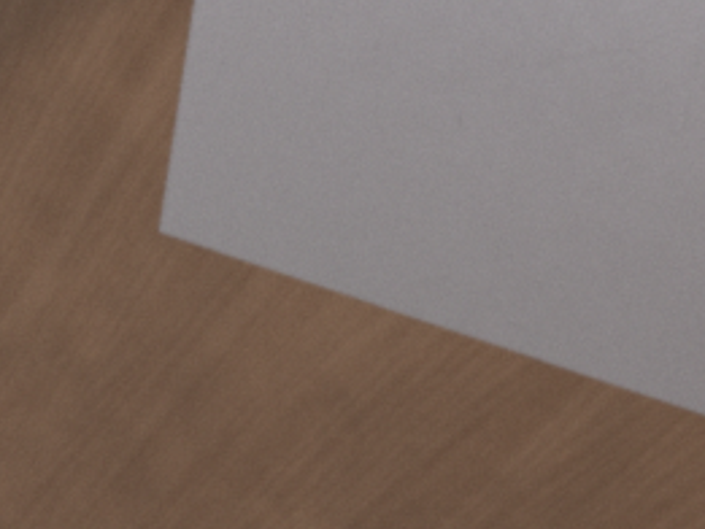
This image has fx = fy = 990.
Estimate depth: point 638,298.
36.3 centimetres.

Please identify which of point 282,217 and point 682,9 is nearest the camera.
Point 682,9.

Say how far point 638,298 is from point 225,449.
18.6 centimetres.

